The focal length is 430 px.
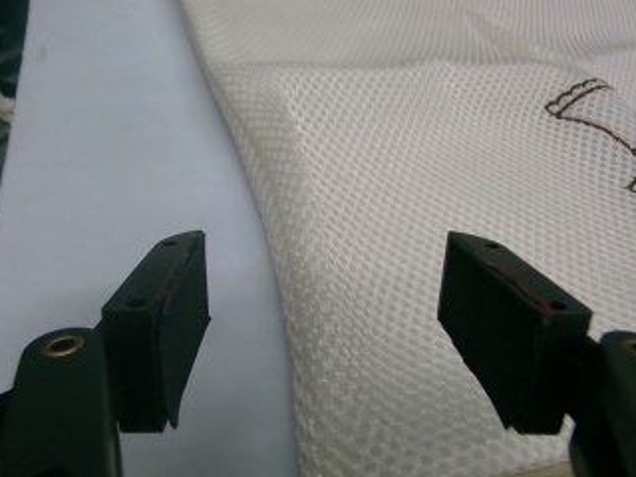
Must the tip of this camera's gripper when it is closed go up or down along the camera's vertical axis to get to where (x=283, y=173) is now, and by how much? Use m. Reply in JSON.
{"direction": "up", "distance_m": 0.035}

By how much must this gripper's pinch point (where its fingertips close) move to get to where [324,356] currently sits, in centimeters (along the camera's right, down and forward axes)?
(0.1, 2.9, 2.1)

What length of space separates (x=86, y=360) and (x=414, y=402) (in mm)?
102

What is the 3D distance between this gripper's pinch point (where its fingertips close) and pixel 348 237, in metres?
0.054

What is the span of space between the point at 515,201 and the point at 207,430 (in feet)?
0.512

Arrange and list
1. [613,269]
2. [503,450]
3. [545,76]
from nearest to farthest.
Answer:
1. [503,450]
2. [613,269]
3. [545,76]

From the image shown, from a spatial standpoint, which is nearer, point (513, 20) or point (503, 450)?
point (503, 450)

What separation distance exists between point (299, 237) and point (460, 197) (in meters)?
0.076

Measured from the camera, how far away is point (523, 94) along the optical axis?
0.230 m

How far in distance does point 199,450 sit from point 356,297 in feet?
0.227

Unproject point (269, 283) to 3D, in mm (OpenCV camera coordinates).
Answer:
(-17, 16, 150)

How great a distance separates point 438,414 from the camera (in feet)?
0.433

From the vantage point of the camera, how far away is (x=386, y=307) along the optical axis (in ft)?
0.497

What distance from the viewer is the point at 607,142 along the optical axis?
0.697ft

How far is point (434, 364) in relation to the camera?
142 mm

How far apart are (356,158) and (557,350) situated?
5.33 inches

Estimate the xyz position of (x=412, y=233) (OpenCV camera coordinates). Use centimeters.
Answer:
(3.7, -0.2, 17.4)

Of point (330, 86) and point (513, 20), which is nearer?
point (330, 86)

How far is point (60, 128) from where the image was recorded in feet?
0.576

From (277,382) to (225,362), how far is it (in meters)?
0.017

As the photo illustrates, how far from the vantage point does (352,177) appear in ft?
0.612

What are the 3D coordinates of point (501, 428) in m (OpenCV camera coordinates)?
(0.054, 0.056, 0.132)

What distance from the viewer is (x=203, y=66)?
0.215m

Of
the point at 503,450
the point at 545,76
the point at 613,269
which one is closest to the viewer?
the point at 503,450

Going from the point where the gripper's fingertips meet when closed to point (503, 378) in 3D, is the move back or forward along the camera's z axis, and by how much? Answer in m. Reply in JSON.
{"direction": "back", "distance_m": 0.033}

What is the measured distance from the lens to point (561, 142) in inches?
8.57

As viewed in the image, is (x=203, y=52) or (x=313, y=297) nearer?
(x=313, y=297)
